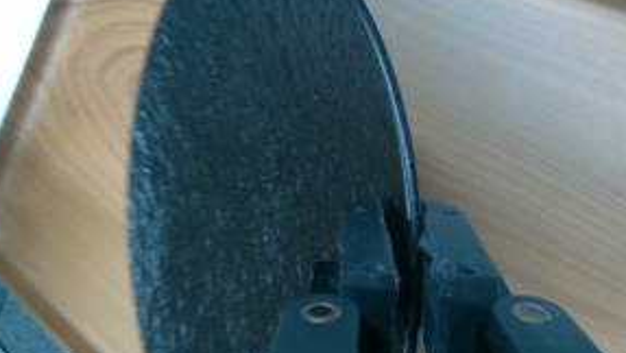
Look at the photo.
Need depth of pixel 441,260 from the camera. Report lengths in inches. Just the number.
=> 3.1
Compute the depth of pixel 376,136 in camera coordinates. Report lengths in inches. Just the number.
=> 4.1
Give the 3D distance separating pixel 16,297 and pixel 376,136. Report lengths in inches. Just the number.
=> 11.1
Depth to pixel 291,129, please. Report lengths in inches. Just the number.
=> 5.3
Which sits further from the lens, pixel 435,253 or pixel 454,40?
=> pixel 454,40
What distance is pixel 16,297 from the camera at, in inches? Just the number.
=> 11.6
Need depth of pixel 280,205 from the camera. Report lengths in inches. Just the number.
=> 5.6
